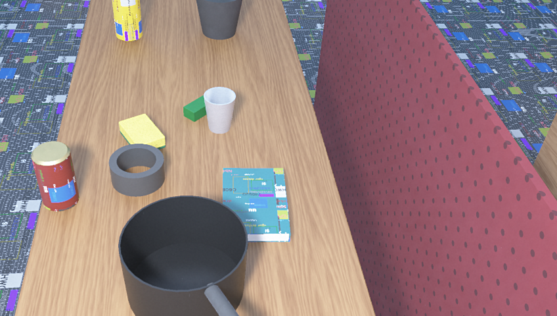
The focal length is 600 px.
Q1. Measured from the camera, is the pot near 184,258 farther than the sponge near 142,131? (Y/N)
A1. N

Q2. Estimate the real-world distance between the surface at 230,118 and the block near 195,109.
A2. 0.3 ft

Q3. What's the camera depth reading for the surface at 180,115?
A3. 4.5 ft

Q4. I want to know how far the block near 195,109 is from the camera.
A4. 4.4 ft

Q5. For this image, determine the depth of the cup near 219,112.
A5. 4.2 ft

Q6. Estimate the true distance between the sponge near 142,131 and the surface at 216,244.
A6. 1.1 ft

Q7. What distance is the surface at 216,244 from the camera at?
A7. 3.5 ft

